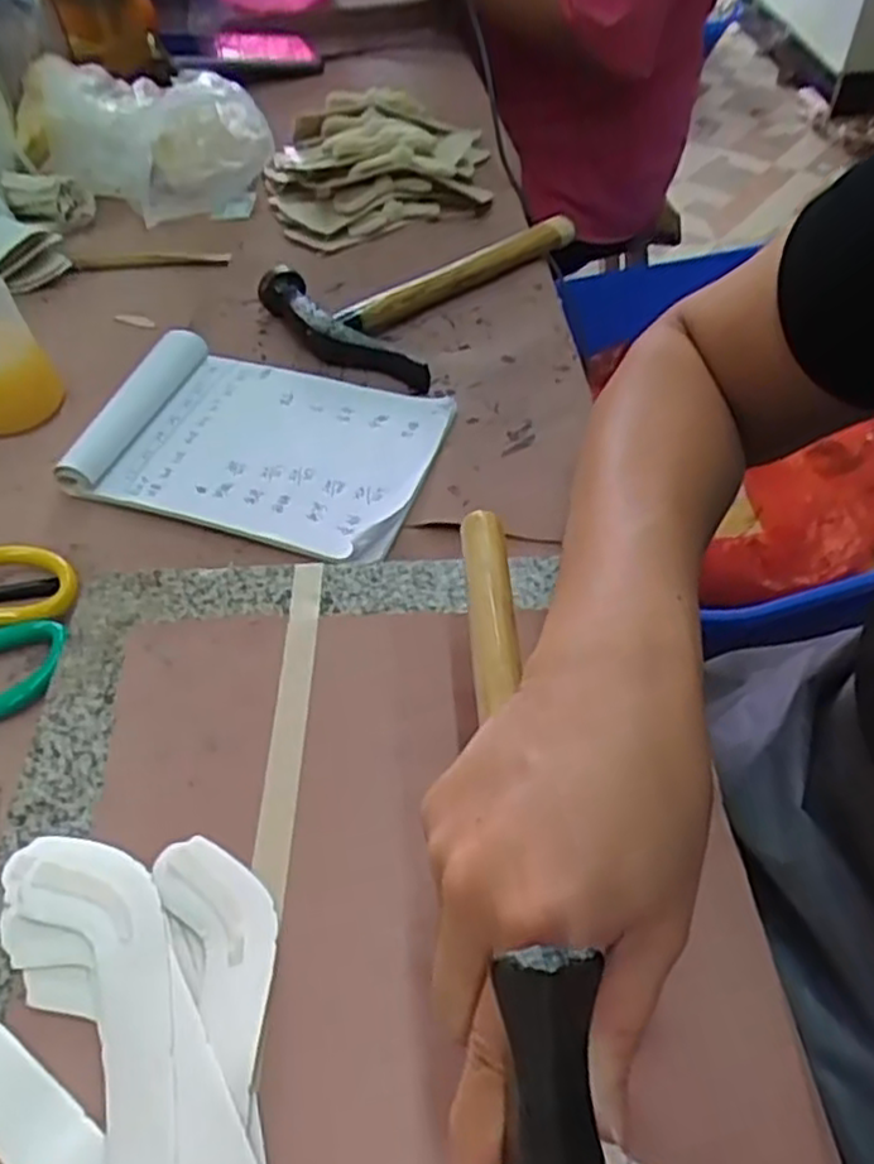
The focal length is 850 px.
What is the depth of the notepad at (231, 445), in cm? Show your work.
Edges: (100, 412), (418, 493)
Actual size across the view ≈ 19.9 cm
Apparent size = √((418 − 100)² + (493 − 412)²) = 328 px
Distance from the camera = focal length × actual size / apparent size = 850 × 19.9 / 328 = 51.6 cm
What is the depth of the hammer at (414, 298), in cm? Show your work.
Edges: (256, 290), (575, 233)
Actual size across the view ≈ 23.9 cm
Apparent size = √((575 − 256)² + (290 − 233)²) = 324 px
Distance from the camera = focal length × actual size / apparent size = 850 × 23.9 / 324 = 62.7 cm
